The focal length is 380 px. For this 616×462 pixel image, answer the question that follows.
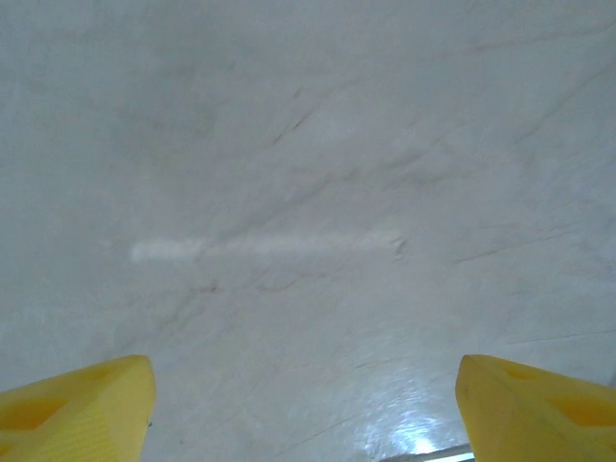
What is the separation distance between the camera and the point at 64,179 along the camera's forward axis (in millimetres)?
134

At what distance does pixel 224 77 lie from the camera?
0.13 metres

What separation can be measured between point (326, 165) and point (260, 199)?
31 millimetres

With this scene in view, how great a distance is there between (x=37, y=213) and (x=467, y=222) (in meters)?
0.18

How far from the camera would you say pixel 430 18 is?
0.14 meters

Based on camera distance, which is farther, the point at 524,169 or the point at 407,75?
the point at 524,169

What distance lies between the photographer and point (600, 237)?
0.701 ft

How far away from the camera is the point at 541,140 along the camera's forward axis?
175mm

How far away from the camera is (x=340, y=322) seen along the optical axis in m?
0.19

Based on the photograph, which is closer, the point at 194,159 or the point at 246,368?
the point at 194,159

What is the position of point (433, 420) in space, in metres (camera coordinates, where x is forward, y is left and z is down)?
(0.251, -0.088, 0.126)

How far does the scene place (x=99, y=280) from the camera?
153 millimetres

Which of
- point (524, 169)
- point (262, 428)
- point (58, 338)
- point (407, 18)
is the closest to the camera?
point (407, 18)

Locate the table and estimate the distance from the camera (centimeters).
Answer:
[308,192], 15.9 centimeters

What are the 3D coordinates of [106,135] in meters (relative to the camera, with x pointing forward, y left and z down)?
(0.131, 0.069, -0.034)

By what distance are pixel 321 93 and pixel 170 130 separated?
57 mm

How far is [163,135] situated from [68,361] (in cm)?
11.1

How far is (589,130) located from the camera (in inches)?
7.07
